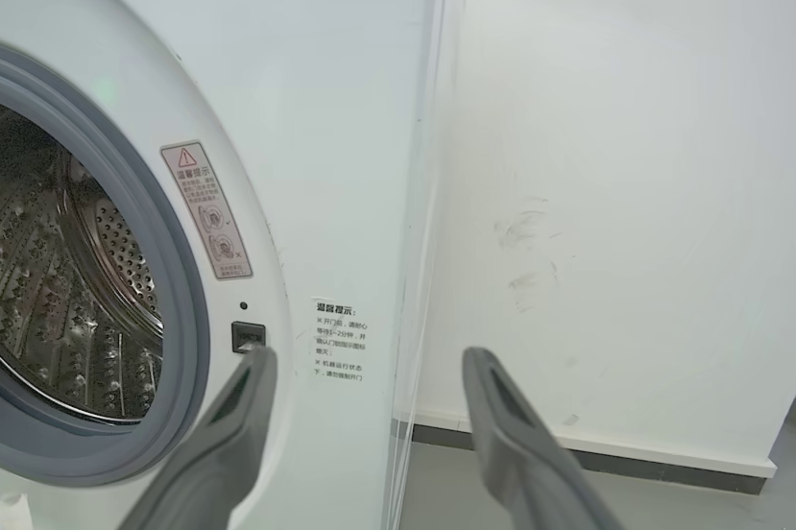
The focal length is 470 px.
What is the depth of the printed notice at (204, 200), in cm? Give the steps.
Actual size ≈ 8.3 cm
Opposite edges: (179, 144), (239, 278)
Size in the image = √((239 - 179)² + (278 - 144)²) = 147 px
Depth = focal length · actual size / size in the image = 470 · 8.3 / 147 = 26.5 cm
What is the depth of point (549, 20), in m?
0.69
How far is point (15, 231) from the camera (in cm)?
63.9
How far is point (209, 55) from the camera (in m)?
0.23
